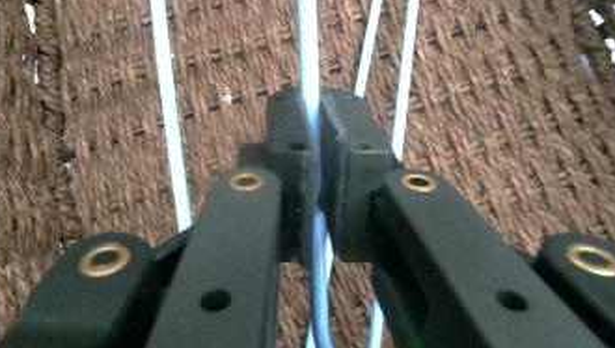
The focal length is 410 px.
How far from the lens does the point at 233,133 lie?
0.173 m

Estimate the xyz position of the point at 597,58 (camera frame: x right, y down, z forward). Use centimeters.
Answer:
(13.4, -5.4, 19.2)

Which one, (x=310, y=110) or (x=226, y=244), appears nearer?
(x=226, y=244)

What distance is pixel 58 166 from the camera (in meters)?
0.162

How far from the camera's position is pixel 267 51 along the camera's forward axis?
0.181 m

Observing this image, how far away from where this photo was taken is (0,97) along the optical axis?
132mm

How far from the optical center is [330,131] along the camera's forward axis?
0.318 feet

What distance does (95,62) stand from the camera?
0.172 metres

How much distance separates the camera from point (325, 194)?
0.320 ft

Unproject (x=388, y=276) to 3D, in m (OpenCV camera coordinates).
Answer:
(0.015, 0.019, 0.078)

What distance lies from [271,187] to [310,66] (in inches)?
1.94

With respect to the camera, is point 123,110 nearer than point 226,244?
No

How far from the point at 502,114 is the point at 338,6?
0.292 ft

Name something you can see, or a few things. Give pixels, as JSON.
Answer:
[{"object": "blue hanger wire", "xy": [308, 38]}]

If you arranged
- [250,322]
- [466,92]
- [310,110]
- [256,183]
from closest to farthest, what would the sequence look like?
[250,322]
[256,183]
[310,110]
[466,92]

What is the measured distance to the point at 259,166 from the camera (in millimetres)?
92

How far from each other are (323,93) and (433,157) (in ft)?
0.268

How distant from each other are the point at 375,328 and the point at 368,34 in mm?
126
